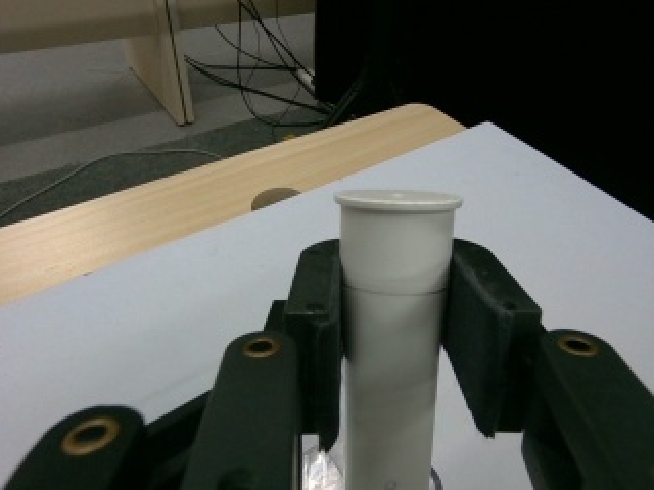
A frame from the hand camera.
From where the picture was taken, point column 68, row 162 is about 141.6 centimeters away.
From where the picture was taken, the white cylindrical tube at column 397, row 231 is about 7.1 centimeters away.
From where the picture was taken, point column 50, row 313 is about 26.7 centimeters away.
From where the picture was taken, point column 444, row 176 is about 38.7 centimeters away.
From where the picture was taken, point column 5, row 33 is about 120.4 centimeters away.
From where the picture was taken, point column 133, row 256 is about 30.2 centimeters away.
